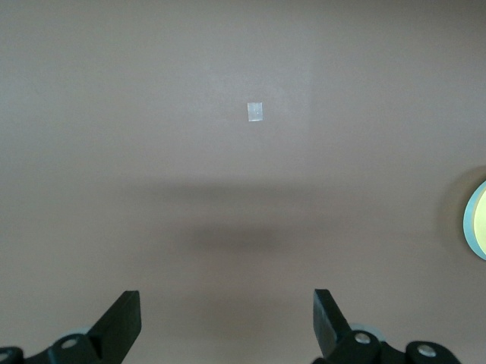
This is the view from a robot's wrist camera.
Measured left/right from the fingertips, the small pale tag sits 0.029 meters right.
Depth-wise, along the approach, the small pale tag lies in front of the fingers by 0.339 meters.
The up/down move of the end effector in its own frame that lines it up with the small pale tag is 0.155 meters up.
